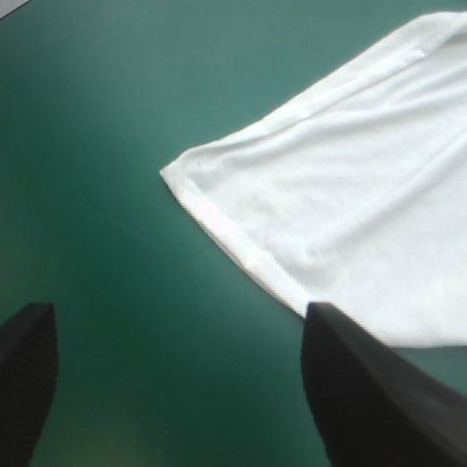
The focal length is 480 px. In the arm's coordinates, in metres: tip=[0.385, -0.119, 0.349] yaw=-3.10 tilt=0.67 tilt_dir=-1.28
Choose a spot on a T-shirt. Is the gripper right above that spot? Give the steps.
T-shirt: at (366, 195)
Spot straight below the gripper: (250, 343)
Error right in the picture: about 0.100 m
Error up in the picture: about 0.112 m
Picture right, in the arm's axes = (cos(yaw), sin(yaw)) = (cos(-3.10), sin(-3.10)) = (-0.999, -0.042)
Picture up, in the arm's axes = (-sin(yaw), cos(yaw)) = (0.042, -0.999)
Move = error right * picture right + error up * picture up = 0.100 * (-0.999, -0.042) + 0.112 * (0.042, -0.999) = (-0.095, -0.116) m
Target = tip + move = (0.385, -0.119) + (-0.095, -0.116) = (0.290, -0.235) m
Length of the move = sqrt((-0.095)^2 + (-0.116)^2) = 0.150 m
Lined up (within 0.02 m)? 0.150 >= 0.02, so no
